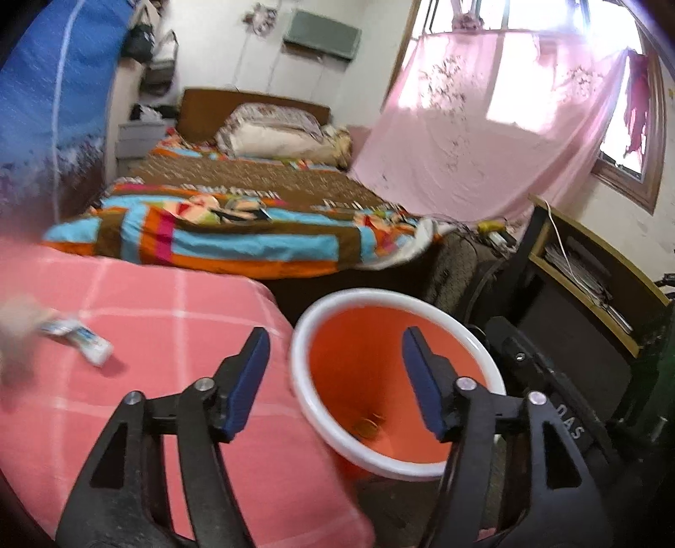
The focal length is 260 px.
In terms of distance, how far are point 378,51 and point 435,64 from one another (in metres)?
0.788

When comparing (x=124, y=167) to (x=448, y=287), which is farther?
(x=124, y=167)

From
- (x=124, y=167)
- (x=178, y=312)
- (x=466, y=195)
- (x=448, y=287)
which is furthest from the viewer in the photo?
(x=124, y=167)

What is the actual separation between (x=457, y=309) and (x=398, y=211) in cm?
52.9

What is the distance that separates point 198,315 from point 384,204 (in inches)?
45.03

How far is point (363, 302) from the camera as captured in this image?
0.367 m

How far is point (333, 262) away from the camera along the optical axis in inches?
25.45

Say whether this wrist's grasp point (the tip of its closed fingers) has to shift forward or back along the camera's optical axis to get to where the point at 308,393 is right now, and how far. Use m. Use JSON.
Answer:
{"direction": "forward", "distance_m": 0.079}

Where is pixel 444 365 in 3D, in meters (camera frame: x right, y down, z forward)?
(0.041, 0.036, 0.085)

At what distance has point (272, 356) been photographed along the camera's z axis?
0.769 ft

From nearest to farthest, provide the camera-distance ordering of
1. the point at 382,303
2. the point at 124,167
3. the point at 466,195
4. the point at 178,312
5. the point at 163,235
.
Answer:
the point at 178,312 → the point at 382,303 → the point at 163,235 → the point at 466,195 → the point at 124,167

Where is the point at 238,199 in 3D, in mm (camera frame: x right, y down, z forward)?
(-320, -235, 820)

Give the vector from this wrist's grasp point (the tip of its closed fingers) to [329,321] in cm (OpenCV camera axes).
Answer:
(-0.4, 3.2, 19.6)

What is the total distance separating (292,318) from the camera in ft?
2.167

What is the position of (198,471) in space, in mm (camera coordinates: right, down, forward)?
(-31, 47, 40)

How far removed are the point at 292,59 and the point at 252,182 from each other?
176.4 centimetres

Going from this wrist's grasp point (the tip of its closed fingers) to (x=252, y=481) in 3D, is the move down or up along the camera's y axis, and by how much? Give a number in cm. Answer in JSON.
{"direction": "down", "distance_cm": 10.2}

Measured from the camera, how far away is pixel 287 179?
1294 mm

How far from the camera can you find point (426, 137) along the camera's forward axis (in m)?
1.252

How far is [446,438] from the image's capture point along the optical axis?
0.061 m

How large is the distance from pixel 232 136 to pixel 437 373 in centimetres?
196.9

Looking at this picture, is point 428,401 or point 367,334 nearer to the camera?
point 428,401

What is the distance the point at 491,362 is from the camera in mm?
299

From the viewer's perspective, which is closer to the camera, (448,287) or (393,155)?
(448,287)

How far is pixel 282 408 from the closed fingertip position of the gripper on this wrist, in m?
0.103

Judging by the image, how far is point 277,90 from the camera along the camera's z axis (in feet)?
6.575

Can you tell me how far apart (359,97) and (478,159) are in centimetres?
142.2
